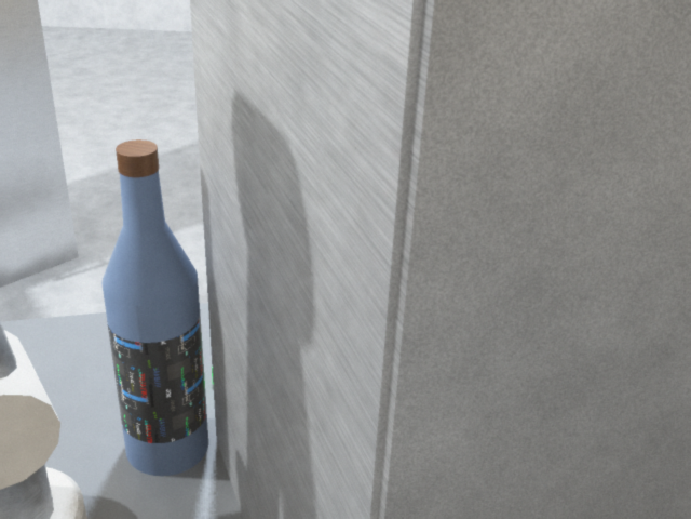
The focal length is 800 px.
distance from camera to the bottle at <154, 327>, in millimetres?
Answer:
634
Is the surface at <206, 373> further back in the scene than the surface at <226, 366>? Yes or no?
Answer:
Yes.
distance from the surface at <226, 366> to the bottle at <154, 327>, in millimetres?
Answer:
64
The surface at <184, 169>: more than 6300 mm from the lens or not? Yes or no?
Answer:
No.
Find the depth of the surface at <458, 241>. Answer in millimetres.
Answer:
281
